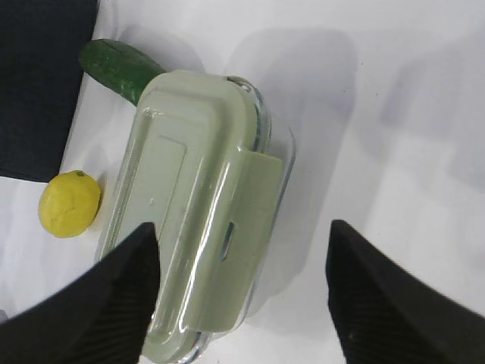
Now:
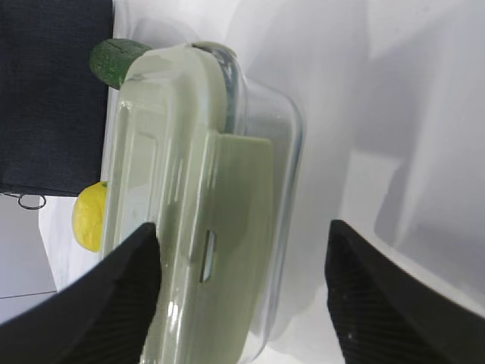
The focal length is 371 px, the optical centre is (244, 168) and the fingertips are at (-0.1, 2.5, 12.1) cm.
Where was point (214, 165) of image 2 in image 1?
[242, 175]
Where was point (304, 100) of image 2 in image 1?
[296, 129]
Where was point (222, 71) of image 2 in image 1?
[254, 104]
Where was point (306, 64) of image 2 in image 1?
[302, 102]
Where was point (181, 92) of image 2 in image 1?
[219, 115]
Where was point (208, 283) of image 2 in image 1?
[224, 261]
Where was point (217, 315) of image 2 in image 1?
[225, 286]
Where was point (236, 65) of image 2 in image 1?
[263, 100]
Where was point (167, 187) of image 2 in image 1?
[198, 186]
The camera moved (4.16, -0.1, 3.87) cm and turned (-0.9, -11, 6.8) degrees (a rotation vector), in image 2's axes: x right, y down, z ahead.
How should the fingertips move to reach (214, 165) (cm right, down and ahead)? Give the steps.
Same point in image 1: (242, 175)
Lens distortion: small
With the camera's turn undone = (242, 175) rotated by (0.9, 11, -6.8) degrees = (314, 165)
Parallax in x = 314 - 214 = 100 px
Pixels from centre = 314 - 244 = 70 px
Depth = (focal length * move right - pixels from centre * move ahead) / parallax = (371 * 4.16 - 70 * 3.87) / 100 = (1543.36 - 270.9) / 100 = 1272.46 / 100 = 12.7 cm
Right of the camera = (x - centre x) * depth / focal length = (214 - 244) * 12.7 / 371 = -1.0 cm
Down from the camera = (y - centre y) * depth / focal length = (165 - 168) * 12.7 / 371 = -0.1 cm
From the fingertips = (right, down, depth) - fingertips = (-1.0, -0.1, 12.7) - (-0.1, 2.5, 12.1) = (-0.9, -2.6, 0.6) cm
Is that point where the fingertips would close? no
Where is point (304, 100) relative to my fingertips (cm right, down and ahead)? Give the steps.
Same point in image 1: (296, 129)
Lens distortion: small
With the camera's turn undone = (296, 129) rotated by (0.9, 11, -6.8) degrees = (366, 111)
Parallax in x = 366 - 304 = 62 px
Pixels from centre = 366 - 244 = 122 px
Depth = (focal length * move right - pixels from centre * move ahead) / parallax = (371 * 4.16 - 122 * 3.87) / 62 = (1543.36 - 472.14) / 62 = 1071.22 / 62 = 17.3 cm
Right of the camera = (x - centre x) * depth / focal length = (304 - 244) * 17.3 / 371 = 2.8 cm
Down from the camera = (y - centre y) * depth / focal length = (100 - 168) * 17.3 / 371 = -3.2 cm
From the fingertips = (right, down, depth) - fingertips = (2.8, -3.2, 17.3) - (-0.1, 2.5, 12.1) = (2.9, -5.7, 5.2) cm
Is that point where the fingertips would close? no
